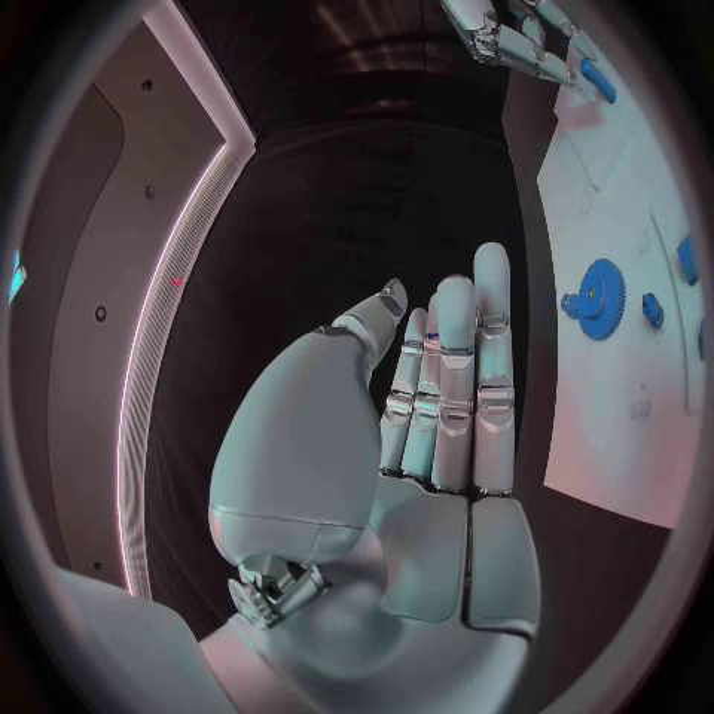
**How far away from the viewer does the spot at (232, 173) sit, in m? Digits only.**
1.108

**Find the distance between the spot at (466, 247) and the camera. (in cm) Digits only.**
60.3

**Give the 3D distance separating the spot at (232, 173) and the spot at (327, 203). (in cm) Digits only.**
103.6

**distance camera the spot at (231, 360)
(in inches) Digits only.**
31.3

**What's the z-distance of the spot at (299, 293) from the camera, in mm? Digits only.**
753

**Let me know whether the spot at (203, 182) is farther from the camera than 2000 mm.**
no

